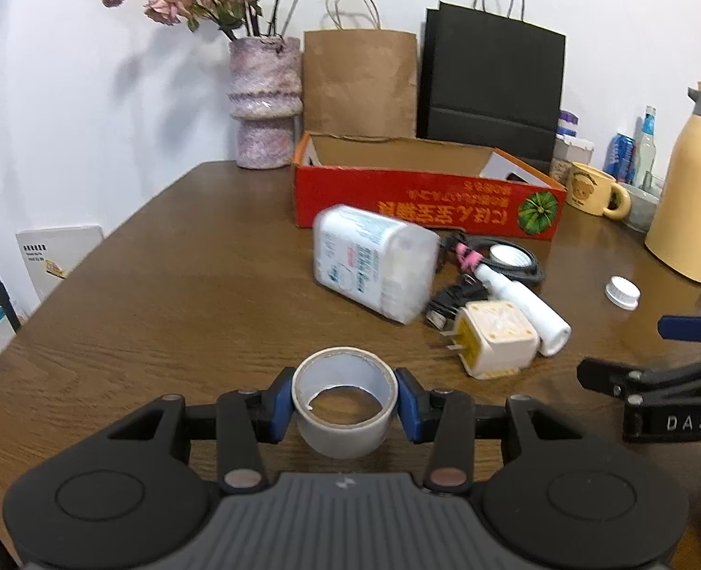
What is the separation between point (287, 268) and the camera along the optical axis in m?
0.309

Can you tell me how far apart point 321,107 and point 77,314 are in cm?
52.6

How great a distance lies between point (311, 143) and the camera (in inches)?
20.13

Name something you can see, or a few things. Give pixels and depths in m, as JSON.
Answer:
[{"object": "grey tape roll", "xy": [344, 408], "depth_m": 0.186}, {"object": "red box", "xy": [424, 201], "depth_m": 0.367}, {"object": "plug cube", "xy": [497, 347], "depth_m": 0.191}, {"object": "wooden table", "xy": [161, 305], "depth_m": 0.253}]

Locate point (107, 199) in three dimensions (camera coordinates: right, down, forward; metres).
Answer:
(-0.619, -0.221, 0.719)

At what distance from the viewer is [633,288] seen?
0.938 feet

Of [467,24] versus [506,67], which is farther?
[506,67]

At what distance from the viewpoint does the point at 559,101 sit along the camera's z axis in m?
0.499

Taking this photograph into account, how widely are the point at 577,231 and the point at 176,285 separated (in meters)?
0.530

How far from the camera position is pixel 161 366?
20.0cm

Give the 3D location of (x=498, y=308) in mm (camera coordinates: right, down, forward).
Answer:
(98, 15, 217)

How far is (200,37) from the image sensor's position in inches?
21.10

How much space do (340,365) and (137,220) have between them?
38.8cm

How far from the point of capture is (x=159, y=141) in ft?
2.145

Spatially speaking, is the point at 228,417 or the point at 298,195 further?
the point at 298,195

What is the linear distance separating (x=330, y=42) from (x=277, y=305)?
20.56 inches

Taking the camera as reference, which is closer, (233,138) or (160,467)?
(160,467)

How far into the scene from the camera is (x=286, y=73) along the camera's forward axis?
1.653 feet
